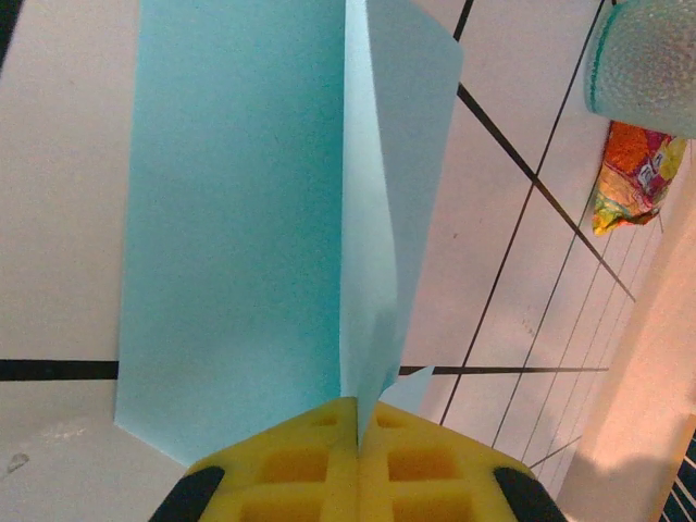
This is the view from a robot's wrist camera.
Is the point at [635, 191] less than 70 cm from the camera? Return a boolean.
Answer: true
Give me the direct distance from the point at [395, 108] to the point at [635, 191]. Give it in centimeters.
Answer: 23.1 cm
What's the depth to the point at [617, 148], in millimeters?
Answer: 266 mm
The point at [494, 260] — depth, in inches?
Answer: 7.9 in
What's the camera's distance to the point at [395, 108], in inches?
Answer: 4.7 in
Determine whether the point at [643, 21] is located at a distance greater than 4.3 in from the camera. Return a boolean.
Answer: true
